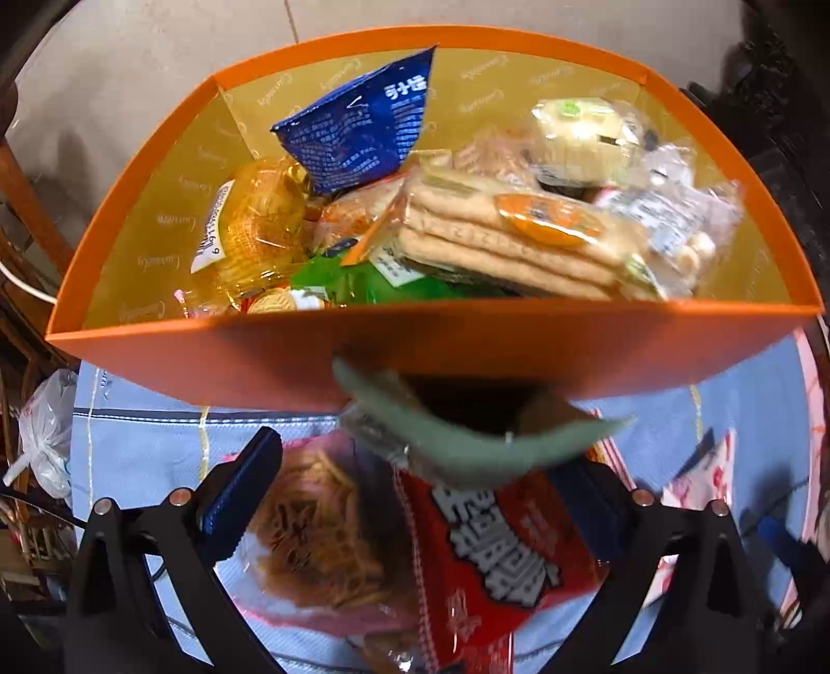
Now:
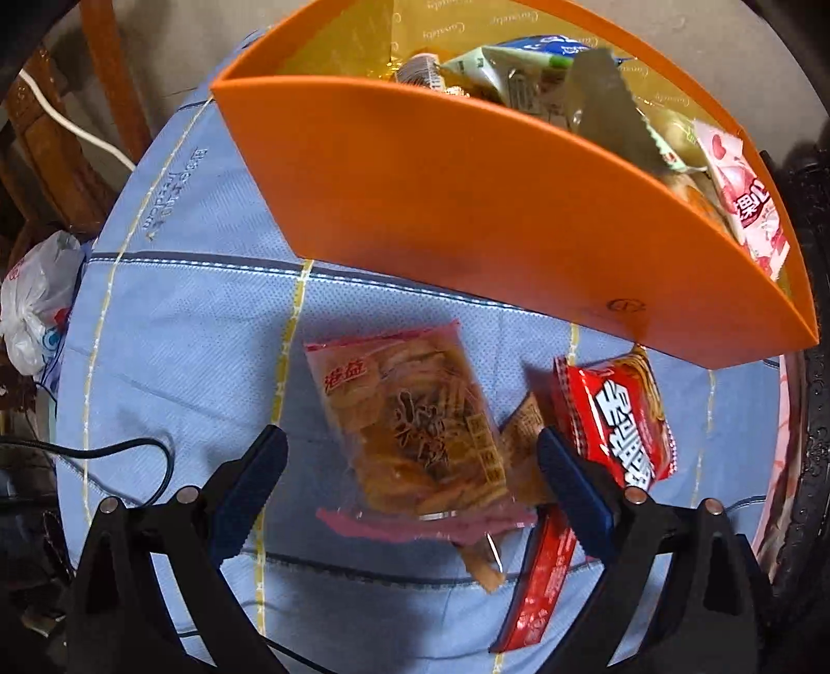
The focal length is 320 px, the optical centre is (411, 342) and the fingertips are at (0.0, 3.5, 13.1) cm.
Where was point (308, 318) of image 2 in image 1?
[215, 457]
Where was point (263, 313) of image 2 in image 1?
[186, 457]
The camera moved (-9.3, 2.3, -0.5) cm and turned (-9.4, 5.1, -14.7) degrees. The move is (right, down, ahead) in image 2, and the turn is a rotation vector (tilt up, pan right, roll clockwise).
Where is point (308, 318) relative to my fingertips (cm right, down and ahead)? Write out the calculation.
Match in image 1: (215, 457)
Lens distortion: too large to triangulate
Depth by eye ≈ 15.9 cm
Right of the camera ≈ -5.3 cm
Down from the camera ≈ -1.3 cm
Offset = (right, down, depth) - fingertips = (-5.3, -1.3, 15.9) - (0.0, 3.5, 13.1) = (-5.3, -4.8, 2.8) cm
Between the fingers? no
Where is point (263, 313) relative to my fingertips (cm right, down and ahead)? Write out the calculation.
Match in image 1: (186, 457)
Lens distortion: too large to triangulate
Depth by eye ≈ 15.7 cm
Right of the camera ≈ -7.9 cm
Down from the camera ≈ -1.5 cm
Offset = (right, down, depth) - fingertips = (-7.9, -1.5, 15.7) - (0.0, 3.5, 13.1) = (-7.9, -5.0, 2.6) cm
Between the fingers? no
